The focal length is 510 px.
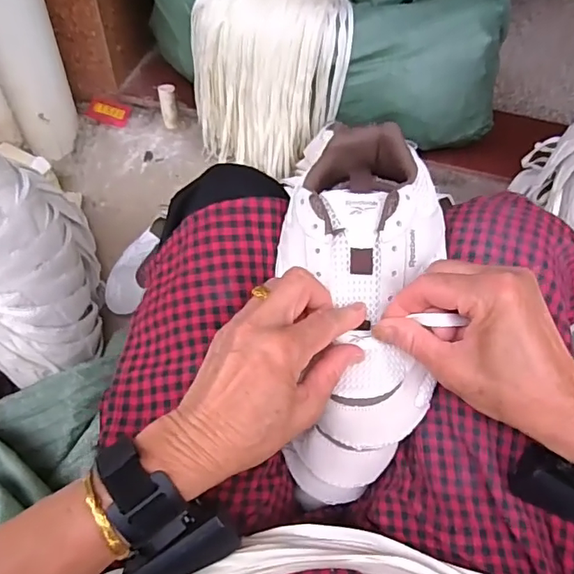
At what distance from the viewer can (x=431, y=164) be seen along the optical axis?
96.4 centimetres

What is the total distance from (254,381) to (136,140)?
888 millimetres

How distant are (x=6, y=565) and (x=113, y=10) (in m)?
1.013

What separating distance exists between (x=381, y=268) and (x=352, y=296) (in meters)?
0.027

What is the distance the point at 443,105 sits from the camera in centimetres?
88.7

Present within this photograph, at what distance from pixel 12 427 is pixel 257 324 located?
1.837 ft

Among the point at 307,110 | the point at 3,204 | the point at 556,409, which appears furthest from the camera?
the point at 307,110

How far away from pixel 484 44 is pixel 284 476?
77.2cm

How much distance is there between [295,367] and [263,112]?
0.683m

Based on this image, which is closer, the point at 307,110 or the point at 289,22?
the point at 289,22

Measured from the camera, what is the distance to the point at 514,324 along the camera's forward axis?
0.908 feet

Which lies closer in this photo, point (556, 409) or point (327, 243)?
point (556, 409)

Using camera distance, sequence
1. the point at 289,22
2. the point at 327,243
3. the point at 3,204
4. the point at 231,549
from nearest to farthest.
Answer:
the point at 231,549 → the point at 327,243 → the point at 3,204 → the point at 289,22

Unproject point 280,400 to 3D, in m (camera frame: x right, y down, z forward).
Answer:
(-0.004, 0.066, 0.282)

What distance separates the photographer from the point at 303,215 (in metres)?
0.356

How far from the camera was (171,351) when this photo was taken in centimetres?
36.0

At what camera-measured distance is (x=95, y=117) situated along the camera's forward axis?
1.060 meters

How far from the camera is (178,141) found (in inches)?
41.00

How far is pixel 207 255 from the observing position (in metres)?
0.368

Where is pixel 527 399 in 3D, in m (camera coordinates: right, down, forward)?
(0.133, 0.064, 0.276)

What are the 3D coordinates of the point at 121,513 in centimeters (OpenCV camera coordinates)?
(-8.7, 12.0, 25.4)

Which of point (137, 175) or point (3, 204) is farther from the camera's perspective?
point (137, 175)

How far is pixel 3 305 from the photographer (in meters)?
0.648
